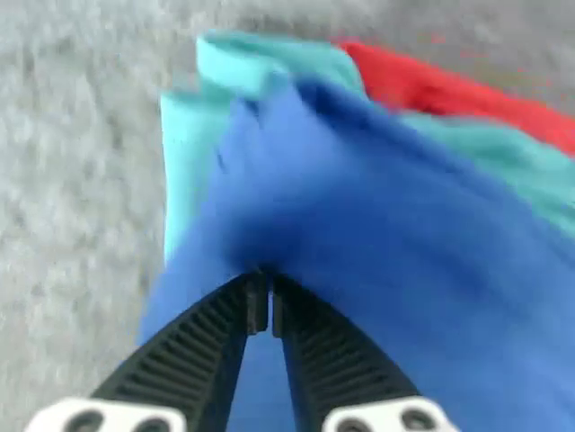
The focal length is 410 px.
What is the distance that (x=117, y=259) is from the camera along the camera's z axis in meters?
0.181

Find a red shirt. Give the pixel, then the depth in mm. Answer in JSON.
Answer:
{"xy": [449, 90], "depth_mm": 163}

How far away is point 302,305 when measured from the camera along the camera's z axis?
0.383ft

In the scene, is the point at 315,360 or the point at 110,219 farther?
the point at 110,219

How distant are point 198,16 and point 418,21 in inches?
3.30

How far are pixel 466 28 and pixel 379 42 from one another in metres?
0.034

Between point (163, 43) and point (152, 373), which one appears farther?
point (163, 43)

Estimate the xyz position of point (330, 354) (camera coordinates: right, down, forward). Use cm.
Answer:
(1.1, 3.3, 9.5)

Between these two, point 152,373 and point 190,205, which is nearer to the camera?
point 152,373

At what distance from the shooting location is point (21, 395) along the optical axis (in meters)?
0.203

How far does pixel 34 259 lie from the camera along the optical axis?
0.180m

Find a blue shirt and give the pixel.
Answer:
(376, 243)

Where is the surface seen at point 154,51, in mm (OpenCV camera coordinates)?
(-49, -61, 155)

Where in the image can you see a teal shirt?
[193,134]

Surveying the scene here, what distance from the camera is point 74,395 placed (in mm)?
204

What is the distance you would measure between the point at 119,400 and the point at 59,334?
138 mm

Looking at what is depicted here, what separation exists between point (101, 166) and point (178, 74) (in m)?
0.050

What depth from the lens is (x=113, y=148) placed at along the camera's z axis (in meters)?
0.166

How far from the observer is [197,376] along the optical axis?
8.7 cm

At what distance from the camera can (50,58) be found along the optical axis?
0.154m
